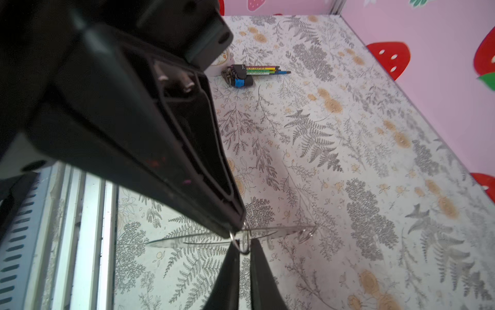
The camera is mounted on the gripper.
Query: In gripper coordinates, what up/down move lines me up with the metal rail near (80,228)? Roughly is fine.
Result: down 12cm
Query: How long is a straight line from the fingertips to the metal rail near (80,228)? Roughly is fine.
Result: approximately 29cm
